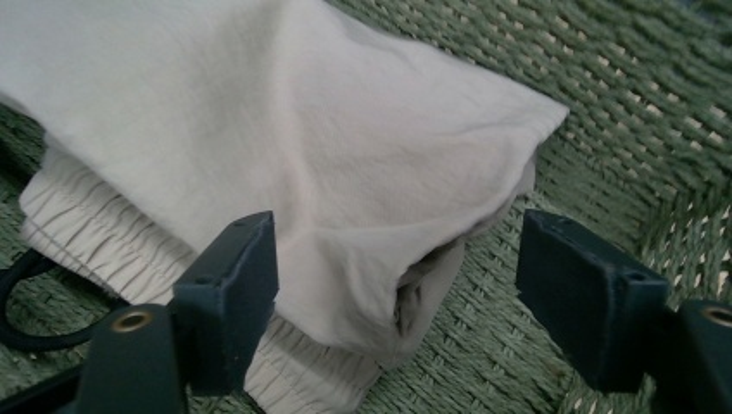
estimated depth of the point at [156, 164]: 128 mm
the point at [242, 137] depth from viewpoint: 148 mm
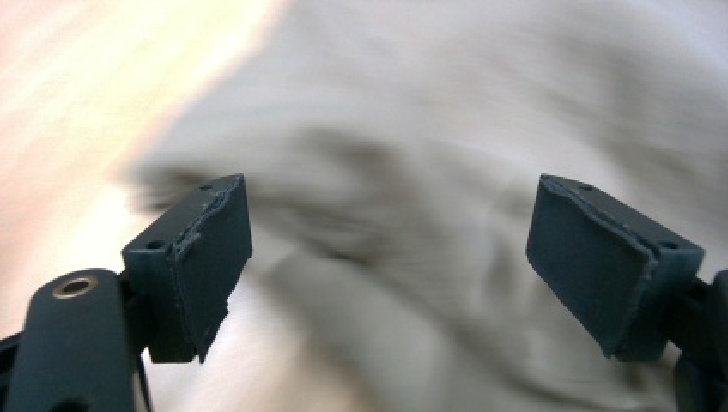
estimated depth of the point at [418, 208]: 144 mm
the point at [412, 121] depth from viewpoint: 165 mm
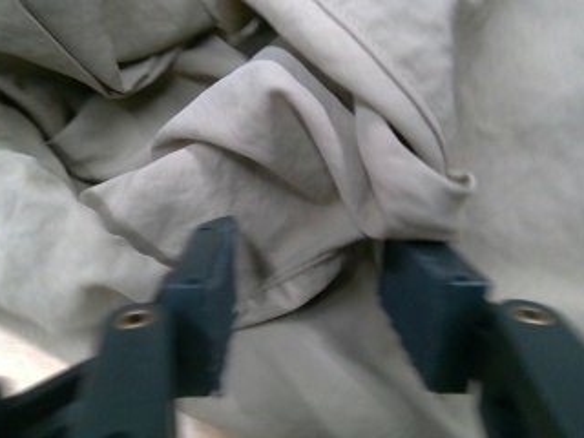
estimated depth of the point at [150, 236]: 99 mm
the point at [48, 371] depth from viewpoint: 91 mm
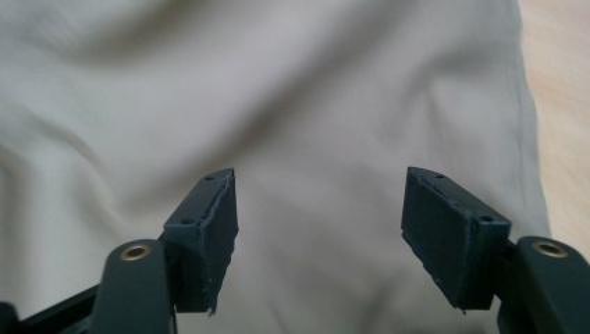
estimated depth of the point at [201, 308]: 71 mm
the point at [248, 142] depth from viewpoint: 160 mm
